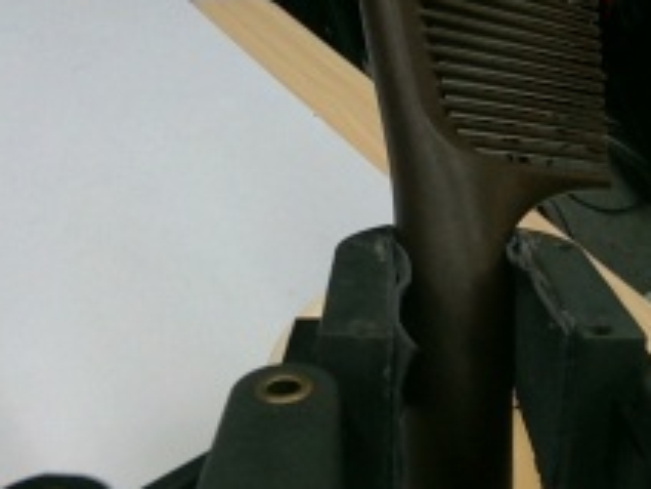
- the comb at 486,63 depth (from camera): 10.9 centimeters
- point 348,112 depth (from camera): 49.3 centimeters
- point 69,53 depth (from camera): 45.1 centimeters
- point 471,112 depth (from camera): 10.5 centimeters
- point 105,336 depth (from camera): 29.8 centimeters
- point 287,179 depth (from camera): 39.8 centimeters
